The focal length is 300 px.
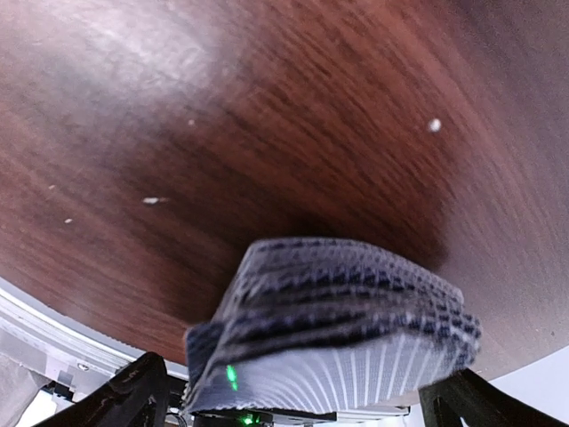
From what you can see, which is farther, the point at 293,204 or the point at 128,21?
the point at 293,204

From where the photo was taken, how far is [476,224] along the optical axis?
6.5 centimetres

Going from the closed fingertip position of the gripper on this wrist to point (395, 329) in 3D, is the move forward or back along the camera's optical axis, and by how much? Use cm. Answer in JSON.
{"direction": "back", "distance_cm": 4.1}

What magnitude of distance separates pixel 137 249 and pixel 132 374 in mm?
39

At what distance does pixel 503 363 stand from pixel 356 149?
231 mm

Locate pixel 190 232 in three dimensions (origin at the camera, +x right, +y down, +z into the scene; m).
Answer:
(-0.024, 0.005, 0.070)

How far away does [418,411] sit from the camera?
0.917 ft

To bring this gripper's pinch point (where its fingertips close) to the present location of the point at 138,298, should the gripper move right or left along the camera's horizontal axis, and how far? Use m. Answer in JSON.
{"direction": "left", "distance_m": 0.057}

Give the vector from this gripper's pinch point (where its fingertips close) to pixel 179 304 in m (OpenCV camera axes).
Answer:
(-0.040, -0.022, 0.006)

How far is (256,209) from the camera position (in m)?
0.064

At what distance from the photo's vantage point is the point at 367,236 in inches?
2.71

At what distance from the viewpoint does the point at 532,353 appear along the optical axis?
0.162 m

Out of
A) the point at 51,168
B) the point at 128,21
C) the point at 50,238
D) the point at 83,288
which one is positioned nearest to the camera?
the point at 128,21

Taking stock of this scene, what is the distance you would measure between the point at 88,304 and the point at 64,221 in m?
0.061

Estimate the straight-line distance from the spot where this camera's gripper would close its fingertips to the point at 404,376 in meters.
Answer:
0.044

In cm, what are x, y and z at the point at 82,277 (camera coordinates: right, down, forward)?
(-7.6, 2.4, 9.2)

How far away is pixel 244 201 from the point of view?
62 millimetres

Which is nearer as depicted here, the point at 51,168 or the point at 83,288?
the point at 51,168

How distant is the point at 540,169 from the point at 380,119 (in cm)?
4.2

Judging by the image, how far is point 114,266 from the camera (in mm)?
84

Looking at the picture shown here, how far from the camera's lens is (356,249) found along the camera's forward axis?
6.6 centimetres

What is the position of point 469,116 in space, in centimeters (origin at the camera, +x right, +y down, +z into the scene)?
(3.2, -1.7, 4.6)

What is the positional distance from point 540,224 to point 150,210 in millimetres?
102

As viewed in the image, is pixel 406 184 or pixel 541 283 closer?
pixel 406 184

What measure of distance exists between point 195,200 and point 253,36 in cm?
3.6

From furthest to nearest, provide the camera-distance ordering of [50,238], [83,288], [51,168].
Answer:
[83,288] → [50,238] → [51,168]

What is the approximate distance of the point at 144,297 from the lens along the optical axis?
97mm
